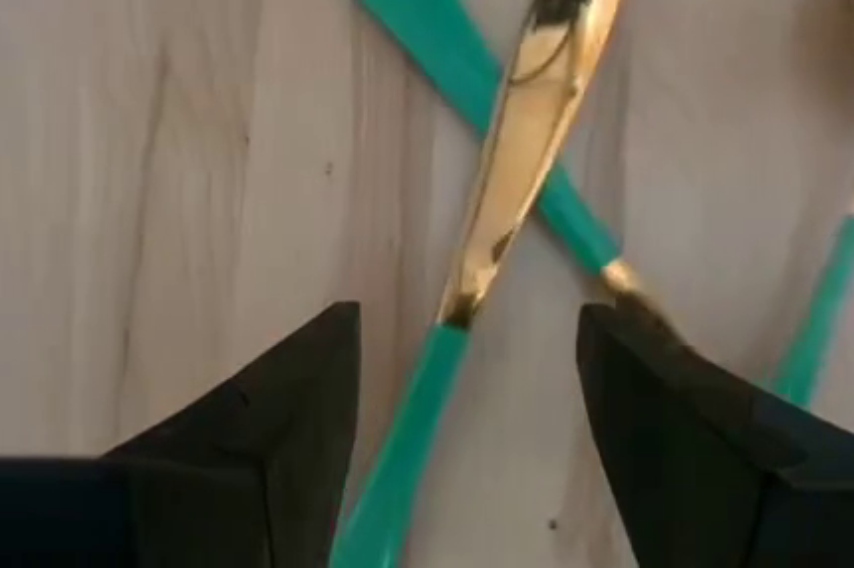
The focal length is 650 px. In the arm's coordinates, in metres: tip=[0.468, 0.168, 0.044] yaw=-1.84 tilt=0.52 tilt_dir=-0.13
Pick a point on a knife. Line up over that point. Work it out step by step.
Knife: at (539, 112)
Going straight down, the gripper lands at: (471, 323)
Gap right in the image ~ 0.017 m
Gap up in the image ~ 0.048 m
Image right, in the arm's axes = (cos(yaw), sin(yaw)) = (cos(-1.84), sin(-1.84)) = (-0.266, -0.964)
Image up, in the arm's axes = (-sin(yaw), cos(yaw)) = (0.964, -0.266)
Move = gap right * image right + gap up * image up = 0.017 * (-0.266, -0.964) + 0.048 * (0.964, -0.266) = (0.042, -0.029) m
Target = tip + move = (0.468, 0.168) + (0.042, -0.029) = (0.510, 0.139) m
Distance to move = sqrt(0.042**2 + (-0.029)**2) = 0.051 m
Lined up to begin with (within 0.02 m)? 0.051 >= 0.02, so no
